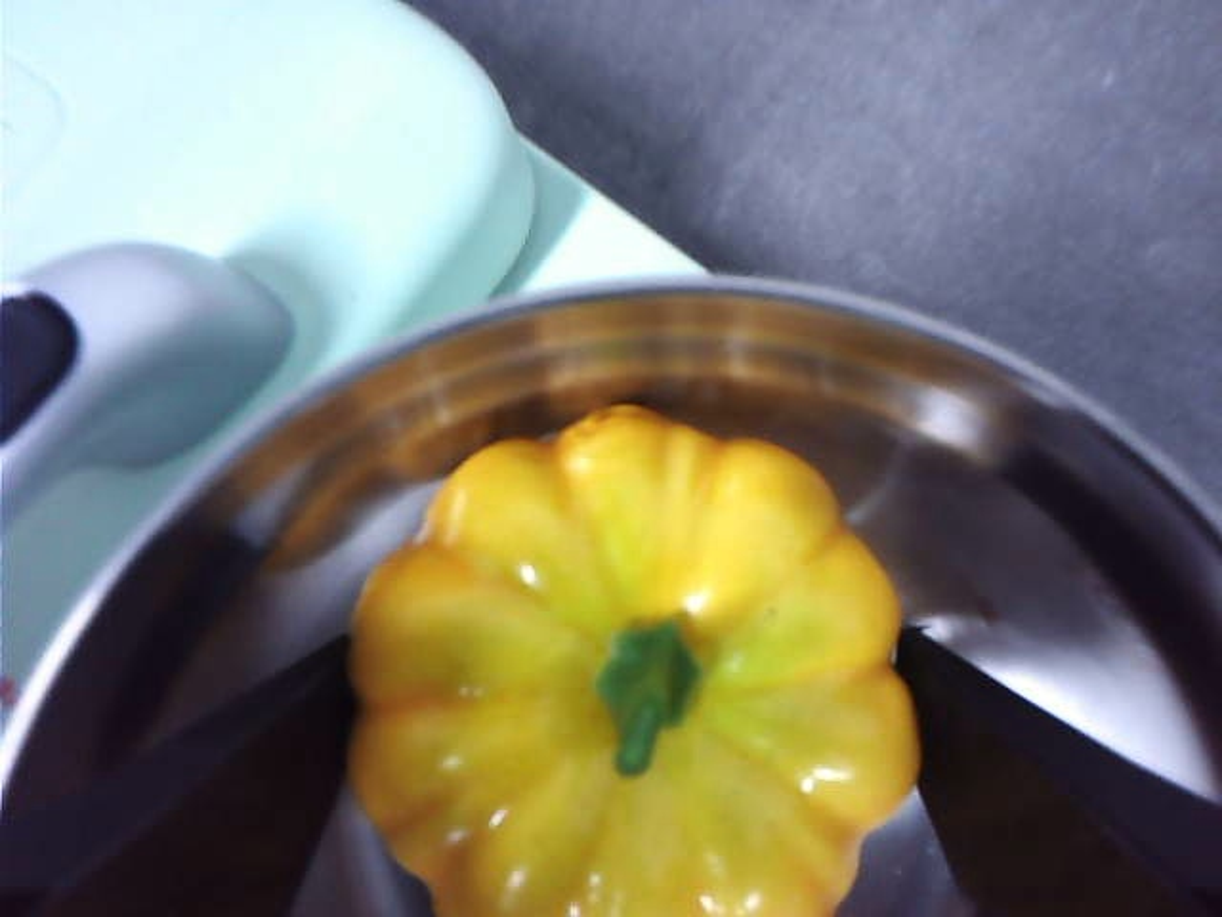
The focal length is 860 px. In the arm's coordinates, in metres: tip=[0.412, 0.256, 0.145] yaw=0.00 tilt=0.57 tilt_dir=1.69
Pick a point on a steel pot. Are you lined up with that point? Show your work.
Steel pot: at (764, 365)
Going straight down, the gripper lands at: (632, 662)
Gap right in the picture ≈ 0.018 m
Gap up in the picture ≈ 0.039 m
Picture right, in the arm's axes = (cos(yaw), sin(yaw)) = (cos(0.00), sin(0.00)) = (1.000, 0.000)
Picture up, in the arm's axes = (-sin(yaw), cos(yaw)) = (0.000, 1.000)
Move = gap right × picture right + gap up × picture up = 0.018 × (1.000, 0.000) + 0.039 × (0.000, 1.000) = (0.018, 0.039) m
New position = tip + move = (0.412, 0.256) + (0.018, 0.039) = (0.430, 0.295) m
Distance to move = √(0.018² + 0.039²) = 0.043 m
Lined up (within 0.02 m)? 0.043 ≥ 0.02, so no
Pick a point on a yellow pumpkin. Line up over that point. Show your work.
Yellow pumpkin: at (631, 554)
Going straight down, the gripper lands at: (632, 662)
Gap right in the picture ≈ 0.001 m
Gap up in the picture ≈ 0.014 m
Picture right, in the arm's axes = (cos(yaw), sin(yaw)) = (cos(0.00), sin(0.00)) = (1.000, 0.000)
Picture up, in the arm's axes = (-sin(yaw), cos(yaw)) = (0.000, 1.000)
Move = gap right × picture right + gap up × picture up = 0.001 × (1.000, 0.000) + 0.014 × (0.000, 1.000) = (0.001, 0.014) m
New position = tip + move = (0.412, 0.256) + (0.001, 0.014) = (0.413, 0.270) m
Distance to move = √(0.001² + 0.014²) = 0.014 m
Lined up already (within 0.02 m)? 0.014 < 0.02, so yes
